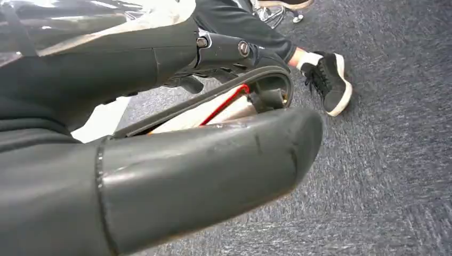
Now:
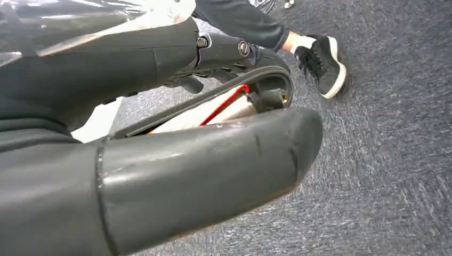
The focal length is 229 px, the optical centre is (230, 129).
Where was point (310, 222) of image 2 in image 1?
[310, 243]
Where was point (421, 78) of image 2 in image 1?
[430, 100]
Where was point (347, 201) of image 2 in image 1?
[350, 224]
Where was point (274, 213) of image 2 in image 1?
[274, 230]
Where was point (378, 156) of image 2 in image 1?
[383, 179]
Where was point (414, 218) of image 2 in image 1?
[420, 247]
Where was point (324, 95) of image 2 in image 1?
[329, 113]
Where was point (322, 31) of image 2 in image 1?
[330, 47]
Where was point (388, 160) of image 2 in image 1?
[394, 183]
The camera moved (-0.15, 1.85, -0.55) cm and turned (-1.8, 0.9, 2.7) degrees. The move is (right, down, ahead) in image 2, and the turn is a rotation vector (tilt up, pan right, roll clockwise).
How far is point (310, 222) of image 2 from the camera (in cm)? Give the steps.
Match in image 1: (310, 243)
Lens distortion: small
Corrected for the turn = (310, 243) rotated by (1.8, -0.9, -2.7) degrees = (310, 230)
Parallax in y = 230 - 222 = 8 px, too small to triangulate
Depth ≈ 59.2 cm
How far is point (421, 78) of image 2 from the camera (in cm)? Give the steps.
Match in image 1: (430, 100)
Lens distortion: small
Corrected for the turn = (430, 100) rotated by (1.8, -0.9, -2.7) degrees = (423, 84)
Parallax in y = 84 - 78 = 6 px, too small to triangulate
Depth ≈ 59.6 cm
